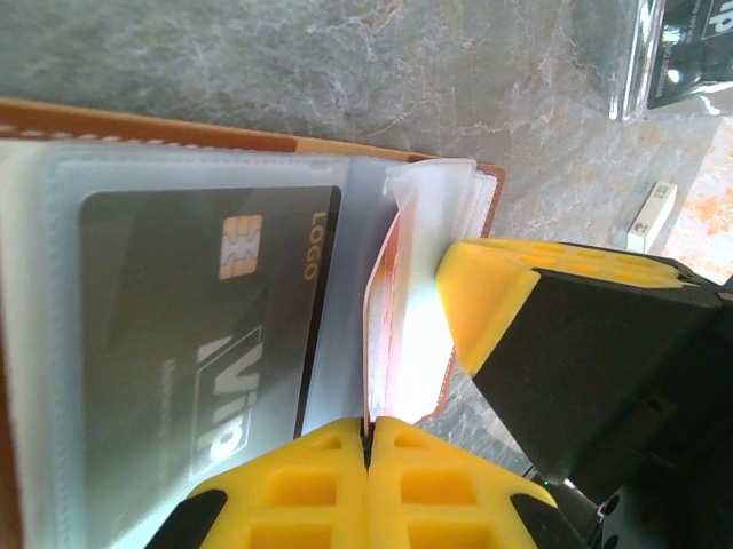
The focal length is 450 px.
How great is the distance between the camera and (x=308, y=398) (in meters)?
0.127

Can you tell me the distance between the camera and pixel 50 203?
0.201 ft

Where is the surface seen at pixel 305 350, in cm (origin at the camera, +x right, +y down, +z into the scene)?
(-1.5, 2.0, 11.8)

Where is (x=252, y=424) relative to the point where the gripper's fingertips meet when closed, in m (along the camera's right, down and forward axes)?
(-0.028, 0.002, 0.018)

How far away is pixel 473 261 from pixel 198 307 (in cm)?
7.7

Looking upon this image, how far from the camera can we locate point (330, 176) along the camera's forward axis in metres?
0.101

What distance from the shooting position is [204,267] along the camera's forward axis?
8.3 centimetres

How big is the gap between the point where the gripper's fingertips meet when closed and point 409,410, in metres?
0.073

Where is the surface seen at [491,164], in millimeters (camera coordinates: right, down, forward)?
(46, -39, 159)

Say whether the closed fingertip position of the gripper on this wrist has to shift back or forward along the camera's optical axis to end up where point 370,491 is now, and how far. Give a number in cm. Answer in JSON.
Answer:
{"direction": "back", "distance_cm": 3.0}

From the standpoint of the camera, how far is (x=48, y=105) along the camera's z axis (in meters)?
0.061

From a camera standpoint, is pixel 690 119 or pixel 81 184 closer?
pixel 81 184

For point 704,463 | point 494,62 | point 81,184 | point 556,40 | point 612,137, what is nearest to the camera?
point 81,184

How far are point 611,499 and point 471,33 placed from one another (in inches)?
5.09

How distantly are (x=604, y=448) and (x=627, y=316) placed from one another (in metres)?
0.036

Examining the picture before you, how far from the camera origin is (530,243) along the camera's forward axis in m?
0.147

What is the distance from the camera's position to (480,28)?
0.125 m

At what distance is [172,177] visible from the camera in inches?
2.87

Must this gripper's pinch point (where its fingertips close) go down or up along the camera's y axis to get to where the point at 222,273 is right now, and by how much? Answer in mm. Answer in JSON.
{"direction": "up", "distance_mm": 35}

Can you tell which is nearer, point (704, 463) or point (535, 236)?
point (704, 463)

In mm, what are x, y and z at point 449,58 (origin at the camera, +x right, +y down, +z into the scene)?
(24, -58, 120)

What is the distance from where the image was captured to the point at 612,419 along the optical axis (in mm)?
107

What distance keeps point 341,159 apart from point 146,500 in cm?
8.4

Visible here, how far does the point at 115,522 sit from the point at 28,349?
4.5 centimetres

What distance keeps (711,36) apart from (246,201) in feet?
0.781

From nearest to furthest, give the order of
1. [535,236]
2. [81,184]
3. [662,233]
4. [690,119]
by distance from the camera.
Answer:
[81,184] → [535,236] → [690,119] → [662,233]

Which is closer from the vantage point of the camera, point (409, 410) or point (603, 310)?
point (603, 310)
